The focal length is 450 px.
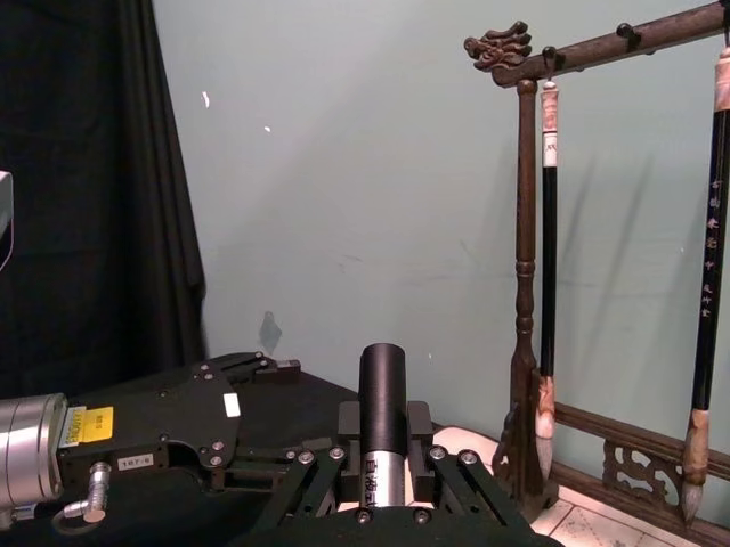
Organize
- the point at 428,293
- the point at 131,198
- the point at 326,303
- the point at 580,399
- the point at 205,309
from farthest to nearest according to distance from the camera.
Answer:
the point at 205,309
the point at 131,198
the point at 326,303
the point at 428,293
the point at 580,399

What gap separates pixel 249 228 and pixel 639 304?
0.564 m

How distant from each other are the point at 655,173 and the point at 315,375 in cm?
50.0

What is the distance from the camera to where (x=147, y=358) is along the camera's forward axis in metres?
0.863

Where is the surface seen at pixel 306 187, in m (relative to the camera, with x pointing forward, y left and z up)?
(0.620, 0.077, 0.119)

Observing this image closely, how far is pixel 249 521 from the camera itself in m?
0.367

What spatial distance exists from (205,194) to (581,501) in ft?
2.381

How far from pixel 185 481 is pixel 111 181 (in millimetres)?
603

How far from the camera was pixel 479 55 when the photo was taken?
0.316 meters

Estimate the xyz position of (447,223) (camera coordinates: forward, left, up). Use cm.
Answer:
(47.4, -9.0, 5.2)

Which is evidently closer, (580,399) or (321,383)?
(580,399)

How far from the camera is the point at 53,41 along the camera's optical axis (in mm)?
726

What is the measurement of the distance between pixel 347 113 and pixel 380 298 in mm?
230

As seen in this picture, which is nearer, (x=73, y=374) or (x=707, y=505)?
(x=707, y=505)

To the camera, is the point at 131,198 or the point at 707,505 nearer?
the point at 707,505

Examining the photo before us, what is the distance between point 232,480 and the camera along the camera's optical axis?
0.250 m

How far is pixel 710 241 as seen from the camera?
0.222 m

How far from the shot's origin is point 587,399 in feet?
1.299

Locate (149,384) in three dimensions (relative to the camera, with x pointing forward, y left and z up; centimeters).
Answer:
(66.7, 31.7, -16.6)

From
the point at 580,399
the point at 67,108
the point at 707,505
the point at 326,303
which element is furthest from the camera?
the point at 67,108

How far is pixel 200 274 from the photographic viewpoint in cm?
86.3

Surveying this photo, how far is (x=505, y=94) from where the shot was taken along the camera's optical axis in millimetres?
409

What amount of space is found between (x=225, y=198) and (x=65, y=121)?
29.2cm
